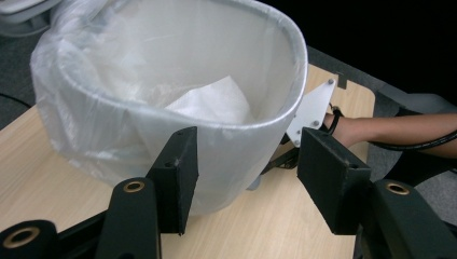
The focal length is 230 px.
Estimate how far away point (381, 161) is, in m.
1.279
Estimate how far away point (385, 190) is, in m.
0.065
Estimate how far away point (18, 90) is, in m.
1.224
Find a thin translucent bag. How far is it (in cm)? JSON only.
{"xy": [132, 57], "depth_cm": 27.3}
